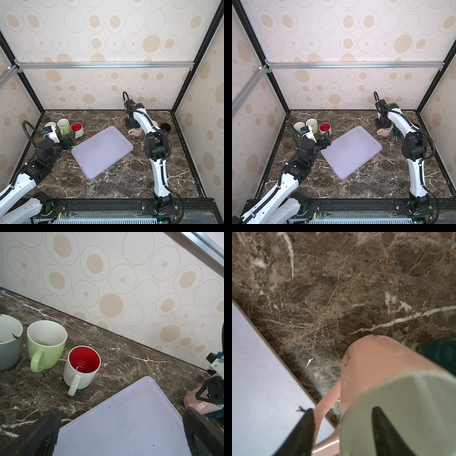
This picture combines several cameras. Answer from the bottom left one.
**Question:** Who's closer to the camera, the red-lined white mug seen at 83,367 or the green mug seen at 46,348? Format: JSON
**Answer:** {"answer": "green mug"}

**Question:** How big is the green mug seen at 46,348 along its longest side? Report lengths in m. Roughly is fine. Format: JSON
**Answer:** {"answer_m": 0.12}

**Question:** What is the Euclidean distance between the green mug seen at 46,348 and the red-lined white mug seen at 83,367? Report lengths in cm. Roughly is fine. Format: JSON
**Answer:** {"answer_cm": 14}

